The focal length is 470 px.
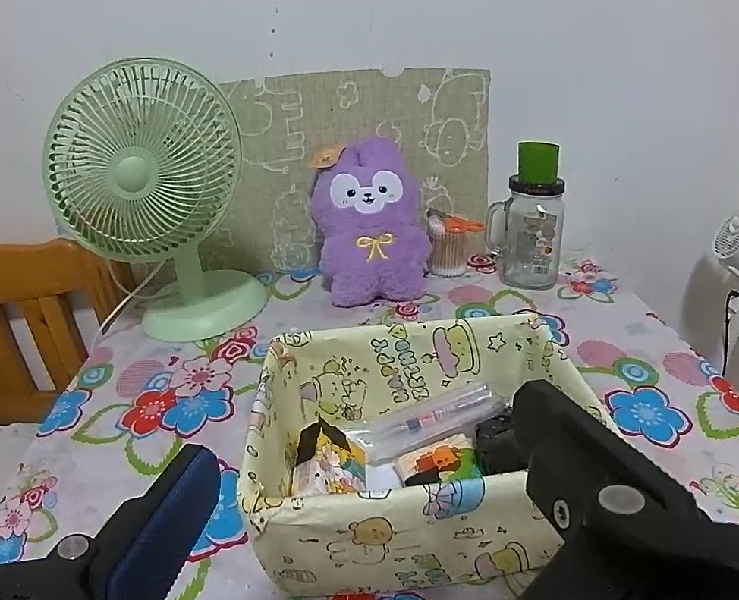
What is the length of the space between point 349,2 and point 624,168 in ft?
1.640

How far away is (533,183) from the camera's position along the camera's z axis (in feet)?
1.740

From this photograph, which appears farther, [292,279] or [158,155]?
[292,279]

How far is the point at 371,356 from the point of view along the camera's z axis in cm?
32.9

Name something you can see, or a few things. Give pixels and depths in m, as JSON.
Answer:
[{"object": "green lid", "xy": [539, 162], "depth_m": 0.520}, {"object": "green desk fan", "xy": [145, 180], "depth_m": 0.399}, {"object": "purple plush", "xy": [372, 234], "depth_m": 0.554}, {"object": "yellow cartoon-print fabric basket", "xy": [407, 537], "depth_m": 0.202}]

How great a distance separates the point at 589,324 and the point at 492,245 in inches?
7.27

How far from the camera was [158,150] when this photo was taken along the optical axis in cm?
39.5

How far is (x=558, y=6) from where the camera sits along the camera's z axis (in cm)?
54.5

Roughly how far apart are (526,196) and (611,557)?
0.539 meters

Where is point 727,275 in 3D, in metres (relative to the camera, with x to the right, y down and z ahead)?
(0.747, -0.058, 0.768)

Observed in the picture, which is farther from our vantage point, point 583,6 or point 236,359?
point 583,6

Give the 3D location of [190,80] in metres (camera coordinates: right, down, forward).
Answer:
(-0.174, -0.208, 0.386)

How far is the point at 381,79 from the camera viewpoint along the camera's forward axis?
59.0cm

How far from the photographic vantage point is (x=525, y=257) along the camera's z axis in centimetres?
56.2

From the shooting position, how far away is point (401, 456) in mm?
307

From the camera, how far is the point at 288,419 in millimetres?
305

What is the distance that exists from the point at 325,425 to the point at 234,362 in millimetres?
209

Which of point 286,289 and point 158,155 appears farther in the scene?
point 286,289
